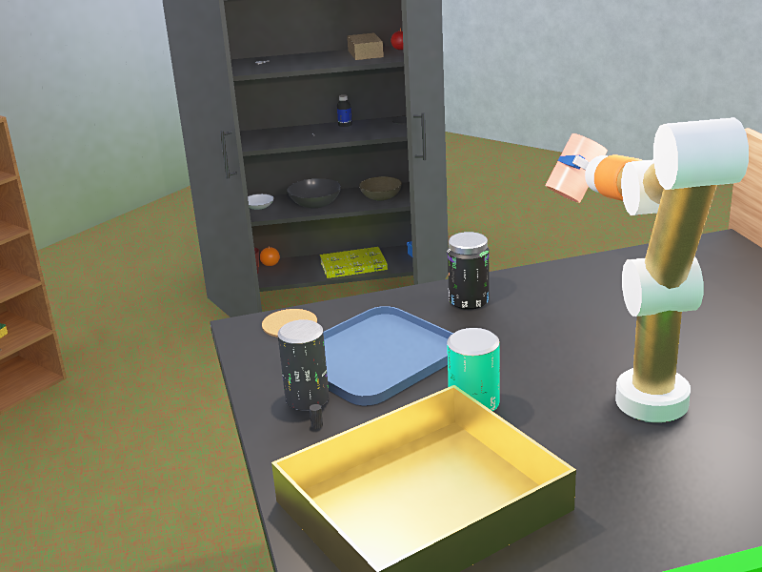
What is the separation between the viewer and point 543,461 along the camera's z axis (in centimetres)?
124.3

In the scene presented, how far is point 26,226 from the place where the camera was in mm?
2873

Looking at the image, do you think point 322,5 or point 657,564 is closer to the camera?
point 657,564

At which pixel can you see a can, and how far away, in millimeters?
[303,364], 1413 millimeters

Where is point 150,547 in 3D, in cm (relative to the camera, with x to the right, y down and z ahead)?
(-56.0, 63.4, 238.1)

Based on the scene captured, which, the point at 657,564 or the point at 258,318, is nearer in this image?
the point at 657,564

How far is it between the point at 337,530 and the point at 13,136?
314.9cm

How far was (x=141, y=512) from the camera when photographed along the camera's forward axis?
250.1 centimetres

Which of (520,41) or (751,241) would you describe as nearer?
(751,241)

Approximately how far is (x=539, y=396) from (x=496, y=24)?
3540 millimetres

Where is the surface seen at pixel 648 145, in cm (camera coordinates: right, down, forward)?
(121.0, -63.6, 444.8)

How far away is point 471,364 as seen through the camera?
1372mm

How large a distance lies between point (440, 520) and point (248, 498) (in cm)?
140.1

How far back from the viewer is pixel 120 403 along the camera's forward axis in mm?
2961

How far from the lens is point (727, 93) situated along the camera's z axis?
13.565ft

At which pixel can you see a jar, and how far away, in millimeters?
[469, 270], 1666 millimeters

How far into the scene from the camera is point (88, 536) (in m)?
2.431

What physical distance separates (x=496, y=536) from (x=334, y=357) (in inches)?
20.05

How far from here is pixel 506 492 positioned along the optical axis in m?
1.257
